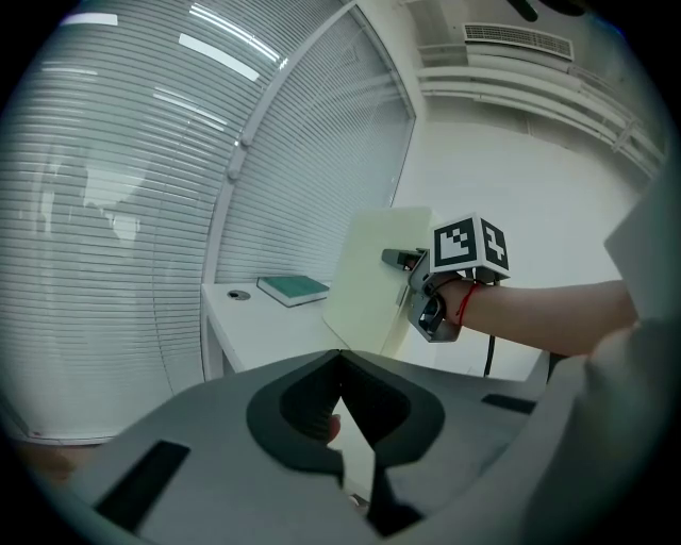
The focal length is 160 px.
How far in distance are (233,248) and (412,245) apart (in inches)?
20.60

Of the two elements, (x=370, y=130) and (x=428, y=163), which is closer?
(x=370, y=130)

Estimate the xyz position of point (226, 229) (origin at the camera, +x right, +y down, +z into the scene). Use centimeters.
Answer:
(-35.9, -13.4, 43.2)

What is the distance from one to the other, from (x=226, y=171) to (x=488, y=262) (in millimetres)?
593

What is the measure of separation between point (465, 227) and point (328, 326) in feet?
1.248

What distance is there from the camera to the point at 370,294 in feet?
1.064

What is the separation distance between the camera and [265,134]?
399 mm

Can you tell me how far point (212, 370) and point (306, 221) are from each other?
2.306 ft

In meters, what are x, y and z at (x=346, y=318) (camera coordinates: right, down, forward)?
(0.012, 0.110, 0.370)

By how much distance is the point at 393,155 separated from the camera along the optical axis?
99.7 cm

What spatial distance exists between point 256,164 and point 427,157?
149.2 cm

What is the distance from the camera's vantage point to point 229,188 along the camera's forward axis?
0.377 metres

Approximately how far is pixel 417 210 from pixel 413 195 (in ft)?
4.044

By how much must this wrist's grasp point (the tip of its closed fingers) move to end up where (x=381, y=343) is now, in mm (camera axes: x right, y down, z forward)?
(68, 80, 173)

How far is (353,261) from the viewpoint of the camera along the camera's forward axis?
1.240 feet

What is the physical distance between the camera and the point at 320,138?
0.554 m

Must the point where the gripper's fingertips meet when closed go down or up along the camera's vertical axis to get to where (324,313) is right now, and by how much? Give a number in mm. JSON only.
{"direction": "down", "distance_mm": 63}

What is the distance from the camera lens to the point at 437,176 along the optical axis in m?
1.160

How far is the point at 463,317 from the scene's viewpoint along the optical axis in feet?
0.522

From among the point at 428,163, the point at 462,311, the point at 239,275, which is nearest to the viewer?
the point at 462,311

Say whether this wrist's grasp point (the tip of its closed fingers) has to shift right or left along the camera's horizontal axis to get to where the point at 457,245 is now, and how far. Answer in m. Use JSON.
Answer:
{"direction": "right", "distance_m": 0.121}

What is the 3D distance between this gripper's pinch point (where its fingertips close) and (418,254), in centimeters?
17.3

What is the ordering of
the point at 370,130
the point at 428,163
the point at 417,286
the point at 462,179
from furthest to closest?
the point at 428,163, the point at 462,179, the point at 370,130, the point at 417,286

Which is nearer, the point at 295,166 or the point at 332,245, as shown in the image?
the point at 295,166

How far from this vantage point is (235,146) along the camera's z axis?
342mm

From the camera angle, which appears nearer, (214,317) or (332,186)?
(214,317)

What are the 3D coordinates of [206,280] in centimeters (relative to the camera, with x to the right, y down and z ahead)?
(-41.6, 2.5, 41.5)
